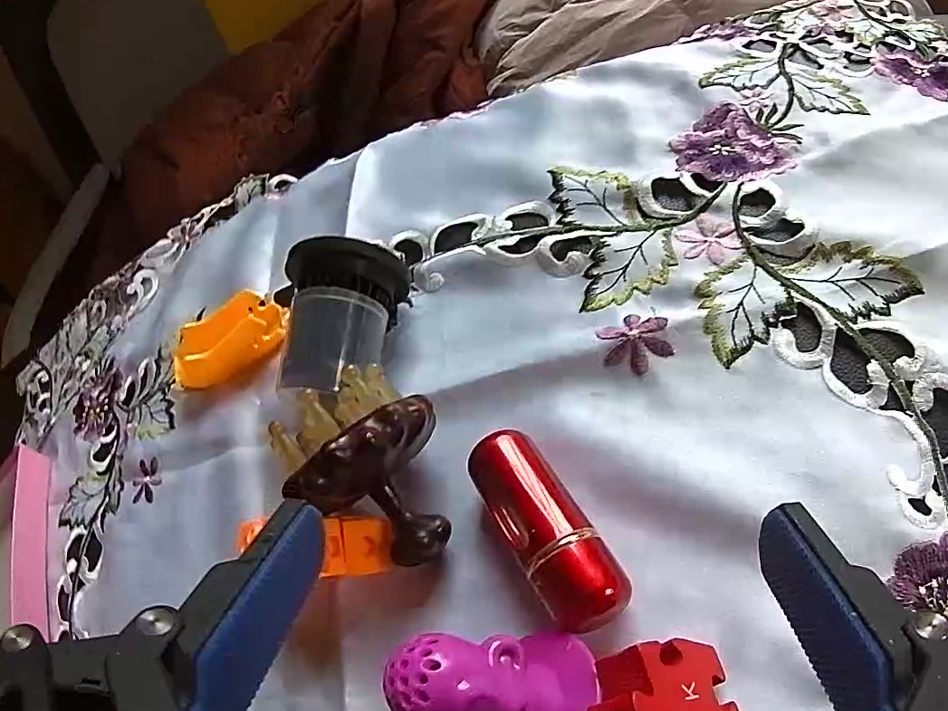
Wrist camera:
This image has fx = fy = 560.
Rotate the picture 90 degrees clockwise: which edge, top or bottom, is the red notched block @ <666, 698> now closer to?
1. top 2. bottom
=> 2
In a y-up frame laid over the photo, is the y component of the offset vector from the red notched block @ <666, 698> toward the red metal cylinder @ <548, 527> negative or positive?
1. negative 2. positive
=> 2
